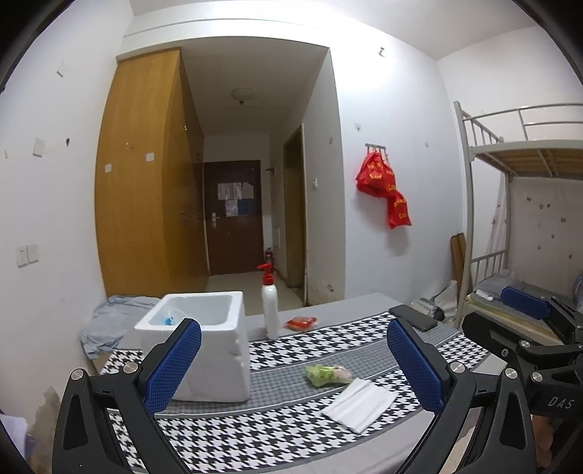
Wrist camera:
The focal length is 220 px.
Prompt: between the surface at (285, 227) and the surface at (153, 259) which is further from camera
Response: the surface at (285, 227)

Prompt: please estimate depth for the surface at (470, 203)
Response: 111cm

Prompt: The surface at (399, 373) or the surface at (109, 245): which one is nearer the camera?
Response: the surface at (399, 373)

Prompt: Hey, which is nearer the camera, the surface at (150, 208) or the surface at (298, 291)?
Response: the surface at (150, 208)

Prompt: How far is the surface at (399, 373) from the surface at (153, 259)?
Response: 155cm

